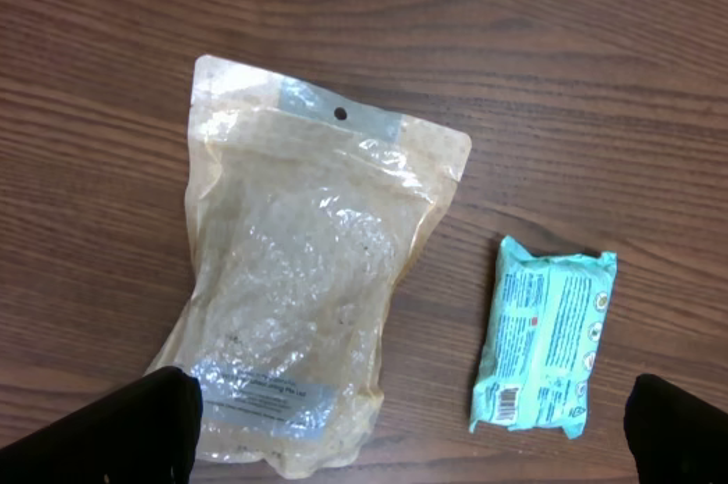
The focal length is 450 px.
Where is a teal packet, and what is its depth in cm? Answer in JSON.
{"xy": [553, 288], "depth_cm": 27.5}
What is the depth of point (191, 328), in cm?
24.1
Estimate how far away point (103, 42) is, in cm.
25.8
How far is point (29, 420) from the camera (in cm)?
26.9
